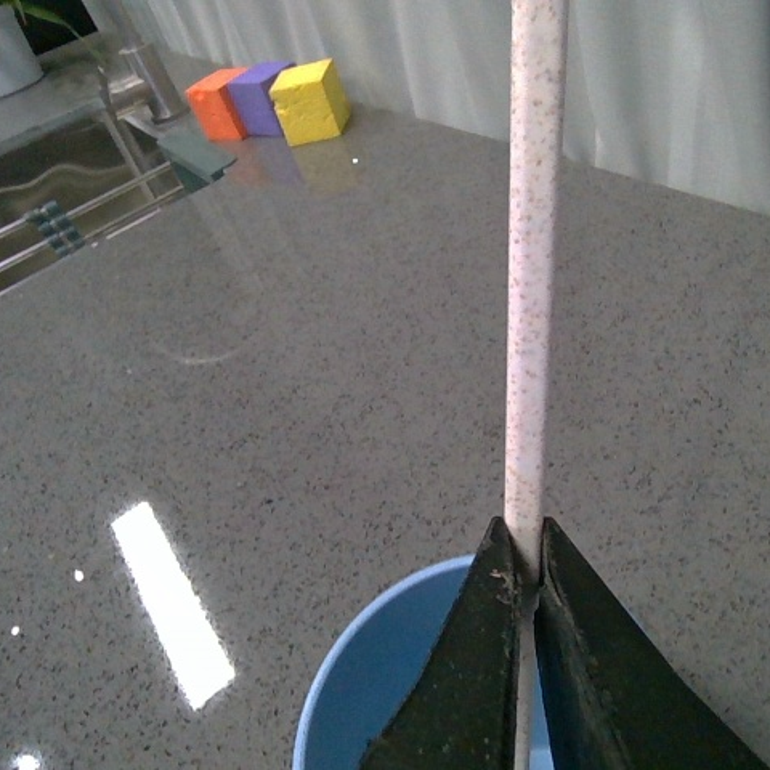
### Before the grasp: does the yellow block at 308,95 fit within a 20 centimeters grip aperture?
yes

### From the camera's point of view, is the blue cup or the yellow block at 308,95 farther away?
yellow block

